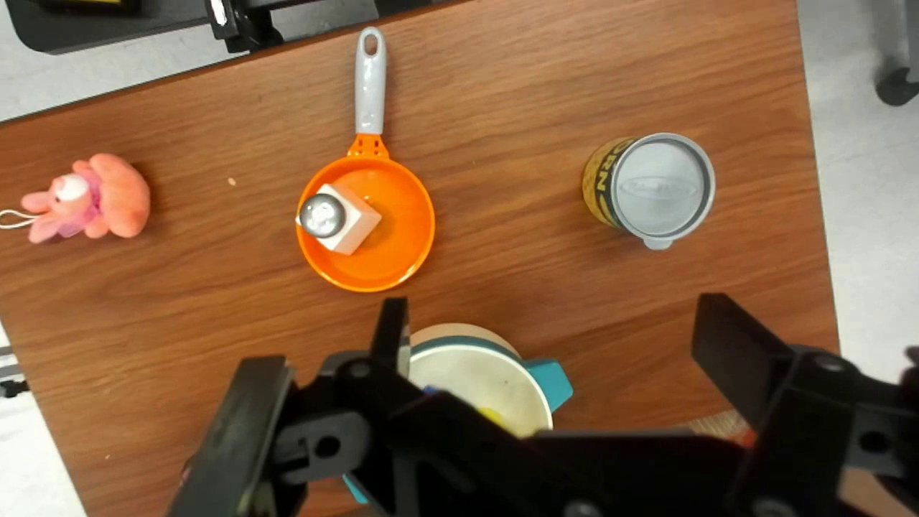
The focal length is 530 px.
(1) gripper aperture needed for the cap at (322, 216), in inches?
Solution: about 1.0 inches
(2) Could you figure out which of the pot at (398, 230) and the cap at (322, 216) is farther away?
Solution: the pot
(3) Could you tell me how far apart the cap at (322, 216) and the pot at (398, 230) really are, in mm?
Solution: about 81 millimetres
